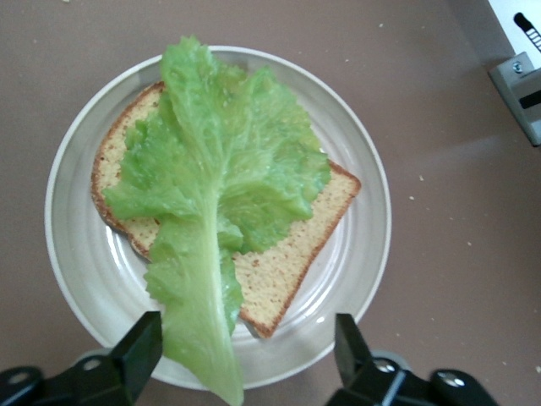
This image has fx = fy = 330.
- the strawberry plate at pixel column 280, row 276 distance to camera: Not visible.
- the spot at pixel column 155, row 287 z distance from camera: 16 cm.
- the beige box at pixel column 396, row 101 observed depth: Not in frame.
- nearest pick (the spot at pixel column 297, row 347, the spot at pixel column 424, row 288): The spot at pixel column 297, row 347.
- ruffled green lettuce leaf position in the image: column 221, row 169
